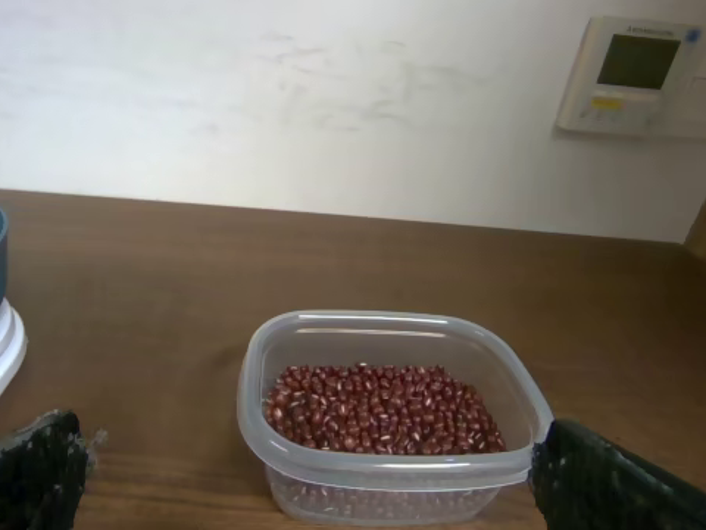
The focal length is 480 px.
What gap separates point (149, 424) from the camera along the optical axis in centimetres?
29.5

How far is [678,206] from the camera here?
68.3 centimetres

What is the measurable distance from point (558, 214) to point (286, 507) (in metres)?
0.557

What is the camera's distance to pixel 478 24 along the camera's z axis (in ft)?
1.769

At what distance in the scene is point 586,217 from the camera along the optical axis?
2.219ft

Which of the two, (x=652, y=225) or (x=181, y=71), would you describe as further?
(x=652, y=225)

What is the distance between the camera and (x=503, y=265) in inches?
22.49

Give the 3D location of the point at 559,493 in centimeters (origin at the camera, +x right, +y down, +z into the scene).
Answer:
(3.8, 4.2, 9.0)

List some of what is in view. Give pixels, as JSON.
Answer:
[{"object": "clear plastic container", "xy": [368, 502]}]

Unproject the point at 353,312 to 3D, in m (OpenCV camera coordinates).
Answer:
(0.000, 0.030, 0.306)

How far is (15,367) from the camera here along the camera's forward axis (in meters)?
0.304

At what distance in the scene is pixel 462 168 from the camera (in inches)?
24.45

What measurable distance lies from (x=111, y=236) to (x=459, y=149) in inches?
16.74

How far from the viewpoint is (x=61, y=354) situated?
1.103ft

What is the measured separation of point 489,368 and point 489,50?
0.407 m

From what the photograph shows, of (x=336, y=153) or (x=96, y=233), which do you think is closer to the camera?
(x=96, y=233)

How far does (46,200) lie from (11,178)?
0.201ft

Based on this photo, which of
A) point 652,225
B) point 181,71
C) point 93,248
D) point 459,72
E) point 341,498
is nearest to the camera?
point 341,498
